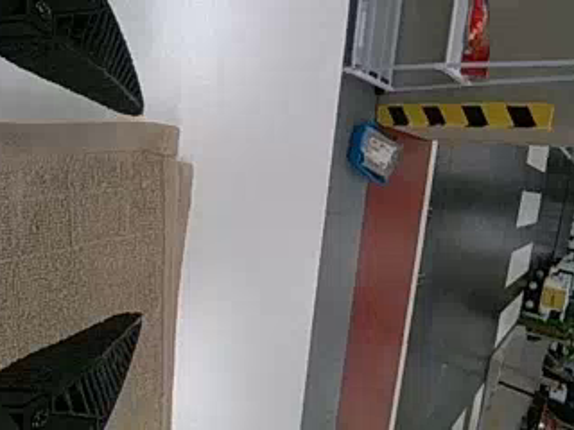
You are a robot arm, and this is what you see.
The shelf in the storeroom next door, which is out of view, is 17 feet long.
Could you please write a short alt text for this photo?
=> A robot gripper above a beige towel on a white table.
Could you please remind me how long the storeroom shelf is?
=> 17 feet
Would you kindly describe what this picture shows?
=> Two black gripper fingers are spread apart over a beige cloth on a white surface, with a floor that has a red strip and a blue container with something in it off to the right.
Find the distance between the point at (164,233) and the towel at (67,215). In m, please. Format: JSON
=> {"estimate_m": 0.06}
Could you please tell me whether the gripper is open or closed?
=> It is open.
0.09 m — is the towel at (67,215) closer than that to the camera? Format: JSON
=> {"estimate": false}
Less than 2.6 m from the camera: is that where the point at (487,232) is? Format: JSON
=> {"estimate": false}
